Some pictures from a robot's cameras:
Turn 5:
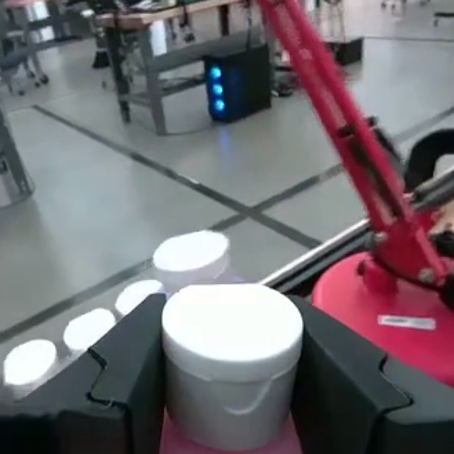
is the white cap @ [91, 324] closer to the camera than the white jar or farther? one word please Farther.
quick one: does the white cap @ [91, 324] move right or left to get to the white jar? Right.
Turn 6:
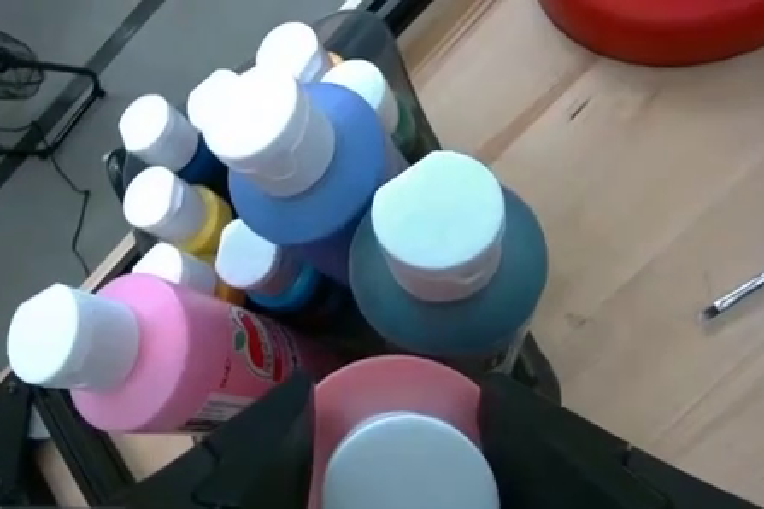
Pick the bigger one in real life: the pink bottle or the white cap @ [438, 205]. The pink bottle.
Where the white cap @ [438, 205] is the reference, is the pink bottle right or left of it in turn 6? Left.
